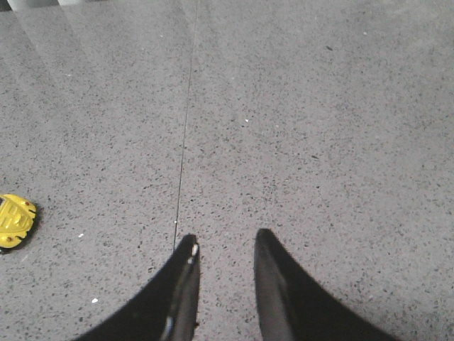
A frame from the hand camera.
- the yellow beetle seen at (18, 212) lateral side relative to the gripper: left
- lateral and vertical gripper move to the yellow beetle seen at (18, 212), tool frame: left by 0.17 m, then down by 0.07 m
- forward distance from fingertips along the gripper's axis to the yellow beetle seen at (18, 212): 0.16 m
